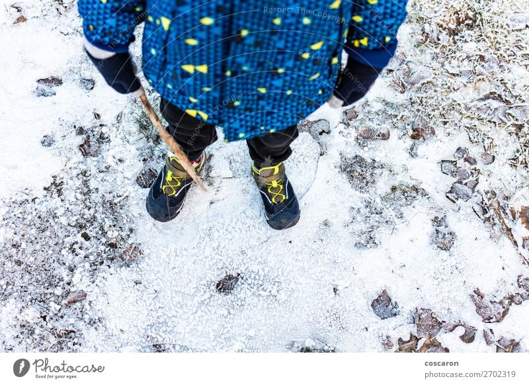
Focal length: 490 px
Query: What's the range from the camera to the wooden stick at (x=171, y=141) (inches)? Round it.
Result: 36
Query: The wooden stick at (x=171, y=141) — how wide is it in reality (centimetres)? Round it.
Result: 2
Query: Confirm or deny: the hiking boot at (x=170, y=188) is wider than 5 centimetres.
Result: Yes
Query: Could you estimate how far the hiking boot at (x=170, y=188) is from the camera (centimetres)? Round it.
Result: 110
